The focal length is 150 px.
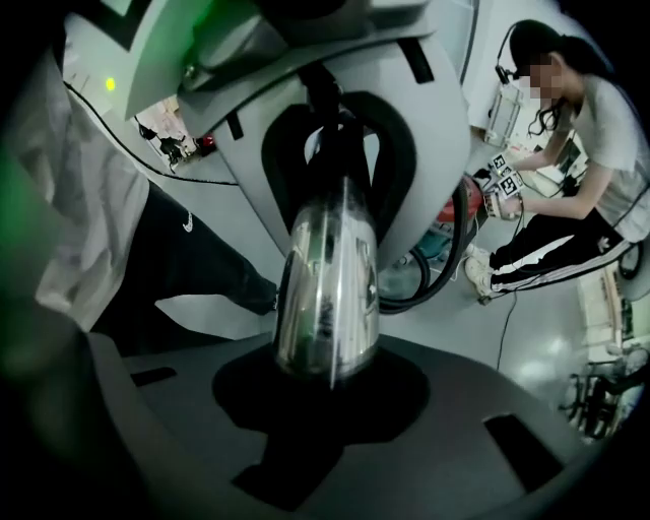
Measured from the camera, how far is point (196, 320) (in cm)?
78.2

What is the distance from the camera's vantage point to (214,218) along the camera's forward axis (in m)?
1.125

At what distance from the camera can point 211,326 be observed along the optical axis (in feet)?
2.504

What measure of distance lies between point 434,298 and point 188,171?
305.7cm

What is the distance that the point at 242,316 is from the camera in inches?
30.69

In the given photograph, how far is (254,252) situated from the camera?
3.092 feet

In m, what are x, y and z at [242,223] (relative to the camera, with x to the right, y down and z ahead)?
(-0.572, -0.226, 1.057)

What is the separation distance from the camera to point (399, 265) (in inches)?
31.68

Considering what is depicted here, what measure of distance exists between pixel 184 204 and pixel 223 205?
0.650m

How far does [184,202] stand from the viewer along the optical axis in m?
1.315

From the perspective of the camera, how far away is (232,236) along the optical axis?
40.15 inches

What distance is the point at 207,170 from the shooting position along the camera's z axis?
153.8cm

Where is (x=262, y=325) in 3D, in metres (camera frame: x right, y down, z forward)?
(-0.305, 0.378, 0.751)

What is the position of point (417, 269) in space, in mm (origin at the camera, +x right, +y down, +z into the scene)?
(558, 86, 789)

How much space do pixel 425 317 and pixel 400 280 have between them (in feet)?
0.774
